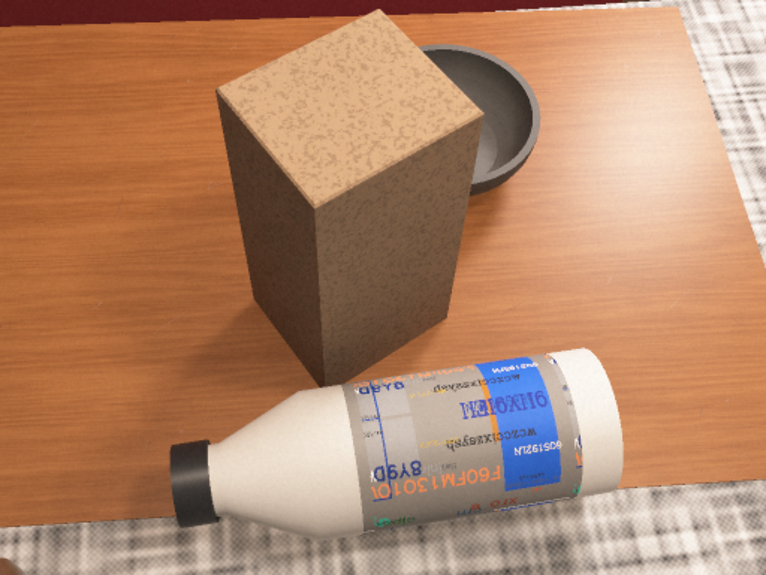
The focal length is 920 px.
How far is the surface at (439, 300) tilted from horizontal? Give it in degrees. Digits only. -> 90
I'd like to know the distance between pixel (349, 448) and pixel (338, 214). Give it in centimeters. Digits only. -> 8.4
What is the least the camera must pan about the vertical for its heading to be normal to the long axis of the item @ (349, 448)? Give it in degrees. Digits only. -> 10
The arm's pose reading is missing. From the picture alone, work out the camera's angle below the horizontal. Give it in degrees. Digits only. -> 59
